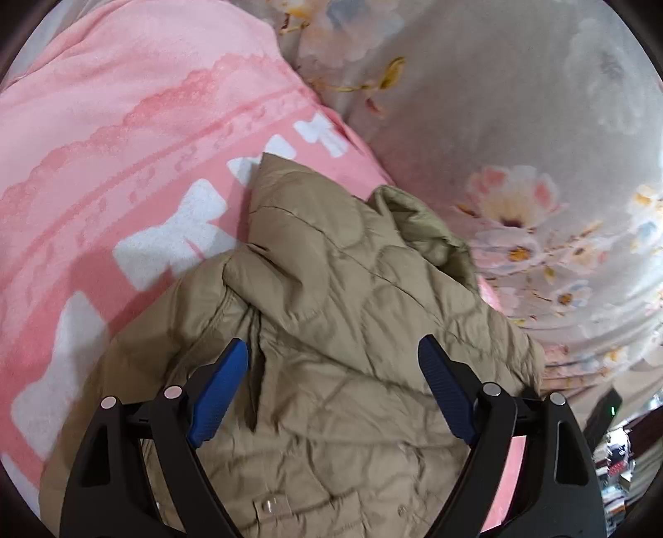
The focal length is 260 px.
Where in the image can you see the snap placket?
(269, 503)

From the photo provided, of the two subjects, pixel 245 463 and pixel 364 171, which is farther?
pixel 364 171

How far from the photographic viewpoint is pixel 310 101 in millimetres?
377

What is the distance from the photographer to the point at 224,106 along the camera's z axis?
23.4 centimetres

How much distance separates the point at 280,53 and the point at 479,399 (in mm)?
538

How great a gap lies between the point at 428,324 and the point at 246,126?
295mm

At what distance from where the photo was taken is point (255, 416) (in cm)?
13.4

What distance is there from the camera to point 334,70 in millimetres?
345

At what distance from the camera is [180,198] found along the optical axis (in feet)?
0.61

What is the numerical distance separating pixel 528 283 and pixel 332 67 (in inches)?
27.97

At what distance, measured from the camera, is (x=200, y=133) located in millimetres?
223

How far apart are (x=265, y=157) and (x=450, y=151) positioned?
304mm

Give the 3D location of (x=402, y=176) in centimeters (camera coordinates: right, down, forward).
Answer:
(13.8, -18.0, 46.5)

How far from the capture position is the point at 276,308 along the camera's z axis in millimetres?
161

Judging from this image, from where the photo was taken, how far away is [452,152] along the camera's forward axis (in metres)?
0.37

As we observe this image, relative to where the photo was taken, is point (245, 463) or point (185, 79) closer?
point (245, 463)

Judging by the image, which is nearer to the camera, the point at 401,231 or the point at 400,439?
the point at 400,439

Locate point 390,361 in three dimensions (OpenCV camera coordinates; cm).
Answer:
(4.3, 6.8, 17.5)
